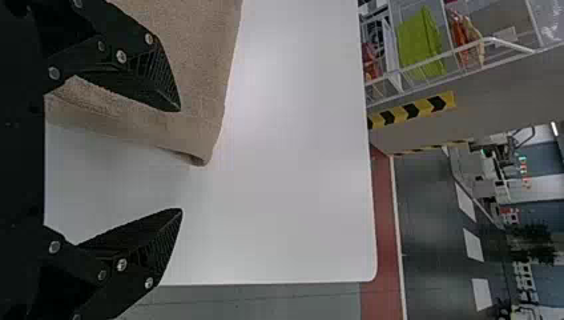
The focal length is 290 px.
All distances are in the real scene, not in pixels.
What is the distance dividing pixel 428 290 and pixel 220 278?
12.477 feet

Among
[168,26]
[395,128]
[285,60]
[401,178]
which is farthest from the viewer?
[401,178]

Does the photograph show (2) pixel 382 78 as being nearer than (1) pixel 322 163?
No

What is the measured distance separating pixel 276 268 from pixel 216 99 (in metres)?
0.208

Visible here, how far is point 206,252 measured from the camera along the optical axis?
279 mm

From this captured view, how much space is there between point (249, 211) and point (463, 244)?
643.9cm

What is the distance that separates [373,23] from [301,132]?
247.5cm

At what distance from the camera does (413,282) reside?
299.1cm

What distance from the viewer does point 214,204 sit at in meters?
0.298

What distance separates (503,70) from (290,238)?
218.5cm

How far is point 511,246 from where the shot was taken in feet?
37.836

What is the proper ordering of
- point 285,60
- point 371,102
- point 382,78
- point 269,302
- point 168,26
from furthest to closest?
point 371,102 > point 382,78 > point 269,302 > point 285,60 > point 168,26

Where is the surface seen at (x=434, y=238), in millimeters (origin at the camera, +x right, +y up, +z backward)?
(2030, -1085, -3941)

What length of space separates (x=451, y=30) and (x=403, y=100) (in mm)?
780

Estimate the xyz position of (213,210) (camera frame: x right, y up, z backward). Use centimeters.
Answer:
(-7.4, -5.2, -29.5)

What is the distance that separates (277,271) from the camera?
348 mm

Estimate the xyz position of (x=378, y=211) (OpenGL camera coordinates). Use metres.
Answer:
(0.839, -0.478, -2.630)

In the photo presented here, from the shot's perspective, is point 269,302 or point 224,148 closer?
point 224,148

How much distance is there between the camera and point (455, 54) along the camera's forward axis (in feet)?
5.012

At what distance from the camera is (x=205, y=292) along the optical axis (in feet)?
3.782

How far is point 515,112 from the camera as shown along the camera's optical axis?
215.2 cm

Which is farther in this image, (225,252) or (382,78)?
(382,78)

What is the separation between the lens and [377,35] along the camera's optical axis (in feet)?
8.336
